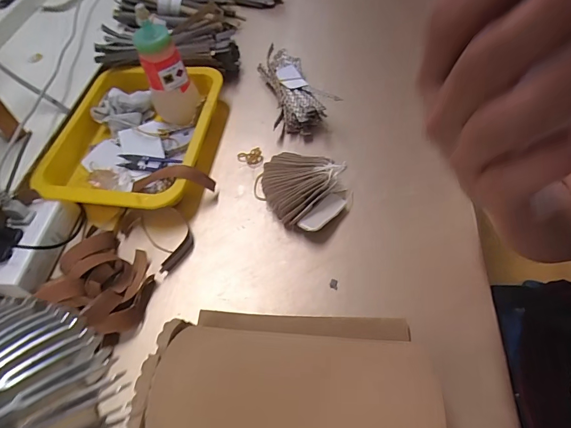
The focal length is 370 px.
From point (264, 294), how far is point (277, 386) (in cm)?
12.0

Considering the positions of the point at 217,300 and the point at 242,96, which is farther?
the point at 242,96

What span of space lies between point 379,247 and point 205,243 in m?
0.20

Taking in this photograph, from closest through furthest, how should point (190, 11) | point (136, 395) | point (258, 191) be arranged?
point (136, 395)
point (258, 191)
point (190, 11)

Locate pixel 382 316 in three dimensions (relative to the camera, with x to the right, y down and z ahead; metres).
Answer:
(0.097, 0.103, 0.372)

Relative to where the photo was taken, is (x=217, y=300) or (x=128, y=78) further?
(x=128, y=78)

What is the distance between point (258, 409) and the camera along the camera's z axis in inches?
10.76

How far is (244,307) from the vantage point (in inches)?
15.31

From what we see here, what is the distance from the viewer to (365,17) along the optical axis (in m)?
0.63

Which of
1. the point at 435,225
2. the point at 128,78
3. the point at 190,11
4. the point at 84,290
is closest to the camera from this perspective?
the point at 84,290

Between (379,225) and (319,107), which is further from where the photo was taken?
(319,107)

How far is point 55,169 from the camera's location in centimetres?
47.7

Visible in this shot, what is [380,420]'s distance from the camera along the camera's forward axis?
26.7cm

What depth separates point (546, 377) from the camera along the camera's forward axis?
351 millimetres

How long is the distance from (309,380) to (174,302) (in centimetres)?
17.8

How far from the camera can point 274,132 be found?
20.38 inches

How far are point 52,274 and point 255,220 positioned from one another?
9.23 inches

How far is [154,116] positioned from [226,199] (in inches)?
7.83

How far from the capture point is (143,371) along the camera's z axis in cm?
25.3

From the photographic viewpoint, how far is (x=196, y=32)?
572 mm

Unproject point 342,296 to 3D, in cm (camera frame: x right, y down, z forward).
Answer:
(6.0, 8.6, 38.9)

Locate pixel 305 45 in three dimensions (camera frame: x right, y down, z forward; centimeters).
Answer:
(3.3, -28.1, 61.7)

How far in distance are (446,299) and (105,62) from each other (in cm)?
57.0
